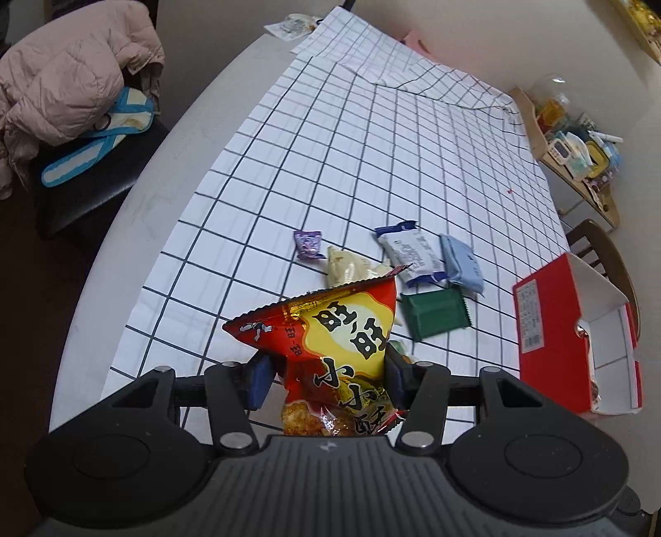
Q: Not the pixel distance, the real one: how far is the spot at pixel (317, 269) from the spot at pixel (290, 167)?
A: 14.1 centimetres
Q: At what distance from the camera does the spot at pixel (454, 357) appear?
A: 32.1 centimetres
Q: Looking at this photo, what's the depth of the spot at pixel (493, 324)?
A: 36.5 centimetres
Q: From where this photo was taken, how far away is the spot at pixel (317, 269)?
A: 31.1 centimetres
Q: What's the distance from my viewpoint to the spot at pixel (66, 241)?
A: 57.9 centimetres
